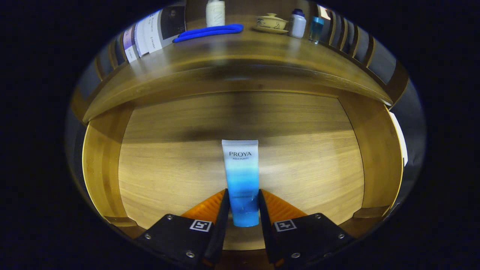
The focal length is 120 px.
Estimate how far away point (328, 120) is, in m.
0.18
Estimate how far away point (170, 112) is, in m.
0.18
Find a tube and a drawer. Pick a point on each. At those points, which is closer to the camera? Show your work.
Tube: at (242, 180), depth ~ 12.8 cm
Drawer: at (157, 165), depth ~ 15.3 cm
Compare the depths: 12.8 < 15.3
Closer to the camera: tube
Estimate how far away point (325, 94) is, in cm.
19.5
